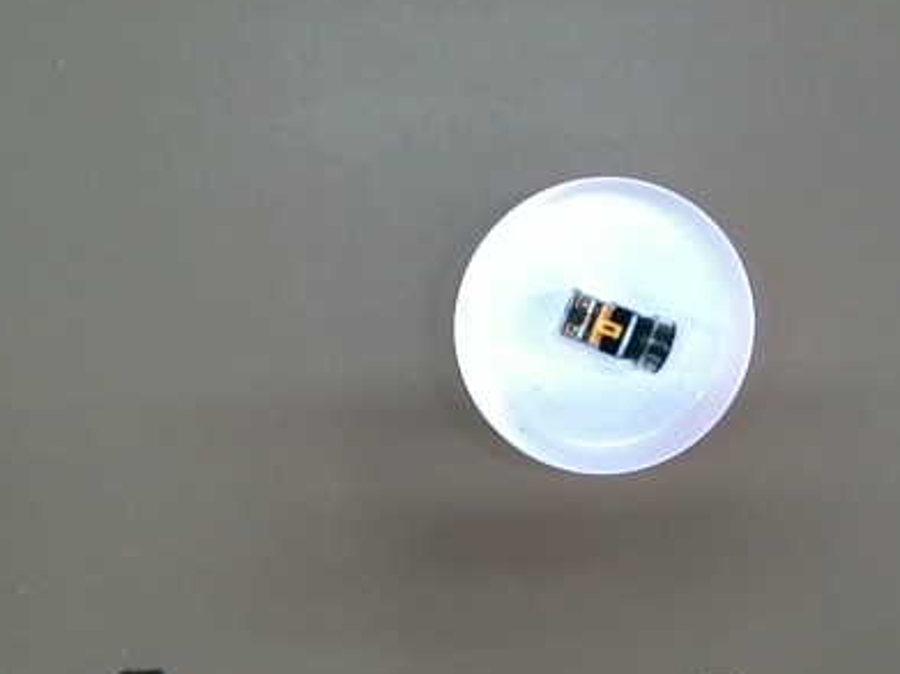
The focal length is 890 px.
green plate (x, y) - can't see any green plate
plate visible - 1
